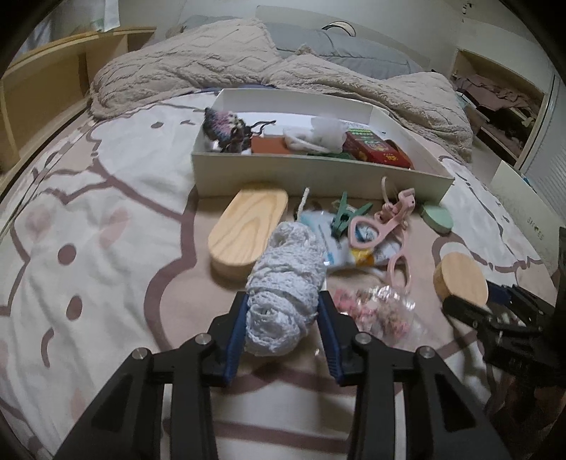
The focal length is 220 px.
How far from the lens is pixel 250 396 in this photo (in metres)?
0.101

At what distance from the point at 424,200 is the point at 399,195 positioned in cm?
9.5

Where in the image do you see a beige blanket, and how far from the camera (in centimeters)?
(212, 71), 45.8 centimeters

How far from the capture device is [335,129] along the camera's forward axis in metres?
0.233

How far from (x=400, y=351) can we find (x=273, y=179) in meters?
0.165

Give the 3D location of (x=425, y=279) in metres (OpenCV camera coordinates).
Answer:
(0.132, 0.033, 0.165)

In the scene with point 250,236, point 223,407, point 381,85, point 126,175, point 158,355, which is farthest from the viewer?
point 381,85

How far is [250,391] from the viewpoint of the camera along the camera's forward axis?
0.339 ft

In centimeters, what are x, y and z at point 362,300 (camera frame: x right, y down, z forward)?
(5.5, 3.9, 13.5)

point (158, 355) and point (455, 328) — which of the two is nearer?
point (158, 355)

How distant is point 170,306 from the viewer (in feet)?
0.420

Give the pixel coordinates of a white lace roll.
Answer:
(287, 269)

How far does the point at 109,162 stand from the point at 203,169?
165 mm

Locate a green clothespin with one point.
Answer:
(345, 216)

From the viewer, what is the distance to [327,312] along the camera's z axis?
3.83 inches

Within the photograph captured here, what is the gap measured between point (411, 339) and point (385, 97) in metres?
0.577

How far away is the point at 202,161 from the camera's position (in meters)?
0.167

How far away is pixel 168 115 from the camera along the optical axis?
33.1 cm

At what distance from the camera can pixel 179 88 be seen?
1.359ft

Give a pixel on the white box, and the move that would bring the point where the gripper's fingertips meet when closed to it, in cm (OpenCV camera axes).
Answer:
[318, 173], offset (3.5, -9.7, 5.8)

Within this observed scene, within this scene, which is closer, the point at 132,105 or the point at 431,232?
the point at 431,232
